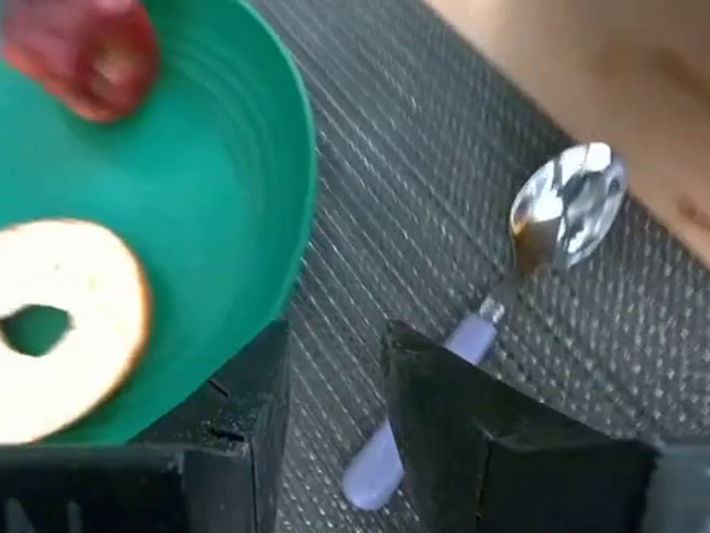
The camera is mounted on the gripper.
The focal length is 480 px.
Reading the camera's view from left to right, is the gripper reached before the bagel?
No
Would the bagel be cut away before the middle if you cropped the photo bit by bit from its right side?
No
